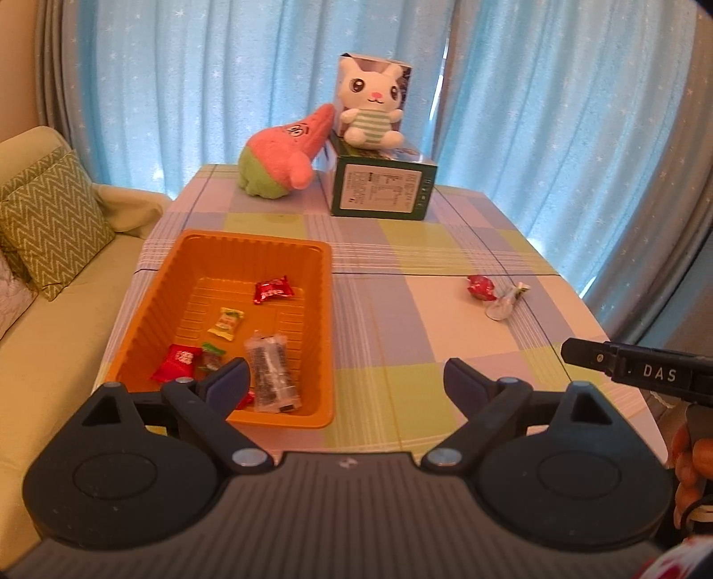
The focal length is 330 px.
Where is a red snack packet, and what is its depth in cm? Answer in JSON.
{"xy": [276, 288], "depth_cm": 44.7}
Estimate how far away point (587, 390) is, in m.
0.074
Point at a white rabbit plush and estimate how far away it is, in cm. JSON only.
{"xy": [370, 97], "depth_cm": 54.8}
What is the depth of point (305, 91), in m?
0.856
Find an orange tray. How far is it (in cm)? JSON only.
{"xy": [209, 272], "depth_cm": 45.3}
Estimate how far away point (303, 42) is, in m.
0.757
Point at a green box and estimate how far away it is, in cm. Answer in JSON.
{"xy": [390, 184], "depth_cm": 62.8}
